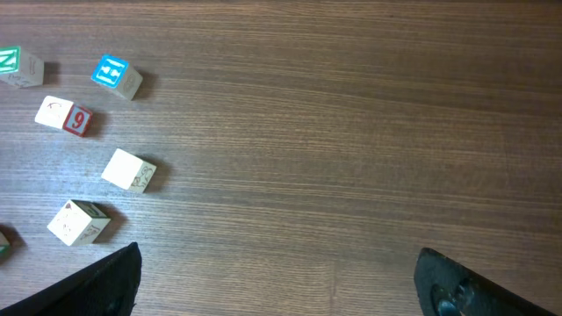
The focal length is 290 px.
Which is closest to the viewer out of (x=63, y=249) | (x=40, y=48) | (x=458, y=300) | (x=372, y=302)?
(x=458, y=300)

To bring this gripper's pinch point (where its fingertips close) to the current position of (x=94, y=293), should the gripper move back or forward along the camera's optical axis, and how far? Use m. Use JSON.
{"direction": "back", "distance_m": 0.024}

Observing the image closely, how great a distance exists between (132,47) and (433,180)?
14.12 inches

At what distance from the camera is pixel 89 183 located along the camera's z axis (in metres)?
0.29

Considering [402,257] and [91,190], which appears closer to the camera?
[402,257]

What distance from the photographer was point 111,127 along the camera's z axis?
30.4cm

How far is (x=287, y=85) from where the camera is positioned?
1.016ft

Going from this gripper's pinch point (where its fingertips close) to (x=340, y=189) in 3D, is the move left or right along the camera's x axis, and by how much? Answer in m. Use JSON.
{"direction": "right", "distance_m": 0.061}

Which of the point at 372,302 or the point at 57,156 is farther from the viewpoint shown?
the point at 57,156

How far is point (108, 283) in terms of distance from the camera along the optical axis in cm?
7.7

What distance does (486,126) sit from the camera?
29.1 centimetres

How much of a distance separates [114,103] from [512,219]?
42.2 cm

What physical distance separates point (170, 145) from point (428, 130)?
0.877 feet

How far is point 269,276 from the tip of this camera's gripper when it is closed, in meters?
0.18

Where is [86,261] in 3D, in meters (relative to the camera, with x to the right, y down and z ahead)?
(-0.185, 0.101, 0.272)

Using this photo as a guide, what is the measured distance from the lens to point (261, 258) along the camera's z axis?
0.877ft

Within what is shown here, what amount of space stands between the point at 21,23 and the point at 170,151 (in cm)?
25.6

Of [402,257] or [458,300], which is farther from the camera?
[402,257]

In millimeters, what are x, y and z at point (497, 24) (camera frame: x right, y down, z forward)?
(249, -151, 320)

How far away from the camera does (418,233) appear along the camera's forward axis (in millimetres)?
268

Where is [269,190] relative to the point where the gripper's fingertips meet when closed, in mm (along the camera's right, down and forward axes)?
(-9, -2, 188)

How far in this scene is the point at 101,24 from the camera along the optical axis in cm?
33.7

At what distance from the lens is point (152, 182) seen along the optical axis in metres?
0.29

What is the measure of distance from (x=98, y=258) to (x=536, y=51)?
0.51m

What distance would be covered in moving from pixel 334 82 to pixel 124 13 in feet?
0.87

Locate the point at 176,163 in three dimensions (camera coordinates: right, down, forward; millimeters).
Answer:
(-104, 7, 292)

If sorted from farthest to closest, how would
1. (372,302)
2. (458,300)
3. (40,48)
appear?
(40,48), (372,302), (458,300)
